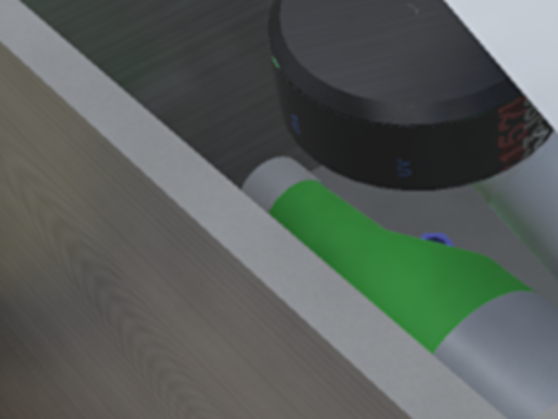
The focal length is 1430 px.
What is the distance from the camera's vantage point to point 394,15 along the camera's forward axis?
1.305 ft

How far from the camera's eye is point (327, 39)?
39.5 cm

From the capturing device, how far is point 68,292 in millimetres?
339

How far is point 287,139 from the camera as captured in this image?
569mm

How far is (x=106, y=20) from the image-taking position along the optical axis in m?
0.484

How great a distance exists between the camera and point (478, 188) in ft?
1.461

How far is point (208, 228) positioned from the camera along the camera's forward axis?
9.55 inches

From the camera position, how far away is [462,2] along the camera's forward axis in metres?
0.295

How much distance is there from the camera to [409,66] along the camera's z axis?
1.261 feet
